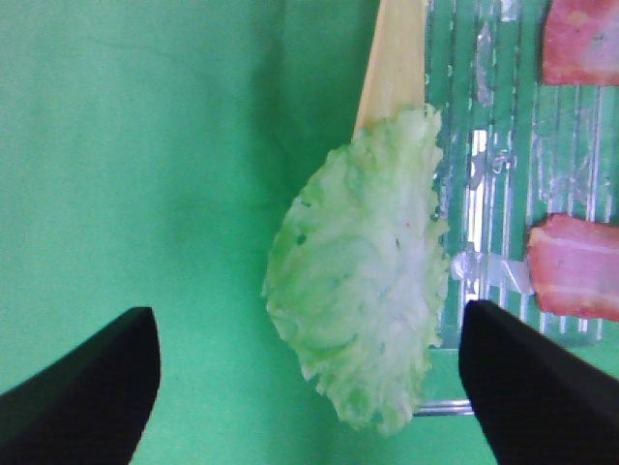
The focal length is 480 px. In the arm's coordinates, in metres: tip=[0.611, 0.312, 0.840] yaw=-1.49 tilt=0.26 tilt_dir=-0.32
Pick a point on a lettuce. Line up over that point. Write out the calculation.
Lettuce: pixel (355, 288)
Going straight down, the gripper lands at: (293, 294)
Error right in the image ~ 0.022 m
Error up in the image ~ 0.000 m
Image right, in the arm's axes = (cos(yaw), sin(yaw)) = (cos(-1.49), sin(-1.49)) = (0.081, -0.997)
Image up, in the arm's axes = (-sin(yaw), cos(yaw)) = (0.997, 0.081)
Move = error right * image right + error up * image up = 0.022 * (0.081, -0.997) + 0.000 * (0.997, 0.081) = (0.002, -0.022) m
Goal = tip + move = (0.611, 0.312) + (0.002, -0.022) = (0.613, 0.290) m
Distance to move = sqrt(0.002**2 + (-0.022)**2) = 0.022 m
Lined up to begin with (within 0.02 m)? 0.022 >= 0.02, so no
